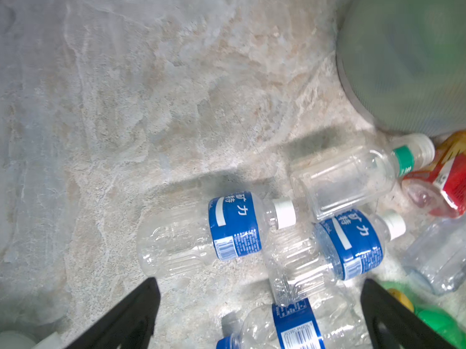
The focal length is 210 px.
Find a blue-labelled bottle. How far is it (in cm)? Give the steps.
Location: (325, 253)
Edges: (269, 274), (404, 221)
Size in the image = √((404 - 269)² + (274 - 221)²) = 145 px
Real size ≈ 16.9 cm
Distance = focal length × real size / size in the image = 210 × 16.9 / 145 = 24.5 cm
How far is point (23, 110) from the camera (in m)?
0.260
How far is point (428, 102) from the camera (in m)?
0.212
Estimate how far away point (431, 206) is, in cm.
25.7
